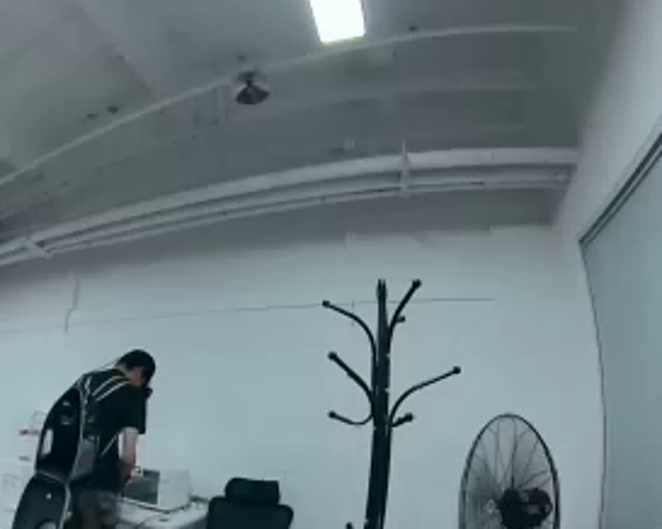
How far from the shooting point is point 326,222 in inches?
108.07

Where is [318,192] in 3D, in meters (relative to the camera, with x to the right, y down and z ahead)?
(-0.064, -0.433, 2.321)

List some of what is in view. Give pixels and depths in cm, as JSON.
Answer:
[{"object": "stand", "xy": [381, 416], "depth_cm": 92.0}]

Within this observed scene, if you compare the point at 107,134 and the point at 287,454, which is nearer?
the point at 287,454

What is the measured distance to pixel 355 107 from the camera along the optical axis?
2.70 m

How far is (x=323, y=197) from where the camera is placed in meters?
2.35

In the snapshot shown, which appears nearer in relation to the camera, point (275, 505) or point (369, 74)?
point (275, 505)

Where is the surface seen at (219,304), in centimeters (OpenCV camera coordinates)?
(-77.8, 27.0, 253.2)

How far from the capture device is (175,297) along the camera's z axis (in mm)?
2601

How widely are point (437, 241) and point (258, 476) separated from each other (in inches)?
75.23

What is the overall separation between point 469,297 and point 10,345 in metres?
3.98

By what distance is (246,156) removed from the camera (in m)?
2.76

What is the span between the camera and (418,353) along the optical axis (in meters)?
2.27

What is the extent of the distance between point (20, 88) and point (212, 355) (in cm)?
258.5

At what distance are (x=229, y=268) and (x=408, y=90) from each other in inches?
65.96

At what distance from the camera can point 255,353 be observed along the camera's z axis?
7.681 feet

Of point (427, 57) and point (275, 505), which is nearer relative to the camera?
point (275, 505)

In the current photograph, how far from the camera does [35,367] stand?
2.46 metres
